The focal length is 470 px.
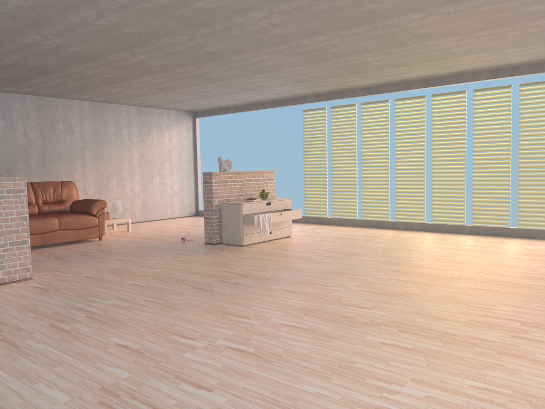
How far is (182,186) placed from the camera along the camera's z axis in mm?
11014

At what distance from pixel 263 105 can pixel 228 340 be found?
7.42 meters

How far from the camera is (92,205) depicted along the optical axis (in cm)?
742

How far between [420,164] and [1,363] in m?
6.65

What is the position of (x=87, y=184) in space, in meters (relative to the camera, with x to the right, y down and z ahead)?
(-3.60, -0.39, 9.19)

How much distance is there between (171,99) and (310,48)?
14.2 ft

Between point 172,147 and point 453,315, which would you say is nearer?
point 453,315

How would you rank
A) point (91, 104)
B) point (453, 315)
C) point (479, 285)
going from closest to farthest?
point (453, 315), point (479, 285), point (91, 104)

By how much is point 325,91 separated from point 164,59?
11.8ft

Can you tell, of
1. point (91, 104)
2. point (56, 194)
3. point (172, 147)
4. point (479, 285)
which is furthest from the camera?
point (172, 147)

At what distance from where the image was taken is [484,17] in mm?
4501

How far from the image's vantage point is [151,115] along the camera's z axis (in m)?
10.3

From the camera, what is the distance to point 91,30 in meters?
4.61

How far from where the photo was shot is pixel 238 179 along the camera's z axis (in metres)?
7.19

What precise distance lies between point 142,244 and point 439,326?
4991 millimetres

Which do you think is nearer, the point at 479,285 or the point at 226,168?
the point at 479,285

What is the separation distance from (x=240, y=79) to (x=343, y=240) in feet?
9.57

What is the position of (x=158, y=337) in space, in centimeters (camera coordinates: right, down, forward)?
(-74, 86, 306)

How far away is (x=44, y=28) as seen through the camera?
4.53 metres

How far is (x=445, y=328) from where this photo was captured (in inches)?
123

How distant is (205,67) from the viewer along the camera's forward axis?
641 centimetres

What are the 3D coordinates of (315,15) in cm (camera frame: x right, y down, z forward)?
(40, -173, 431)

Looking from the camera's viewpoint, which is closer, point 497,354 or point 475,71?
point 497,354
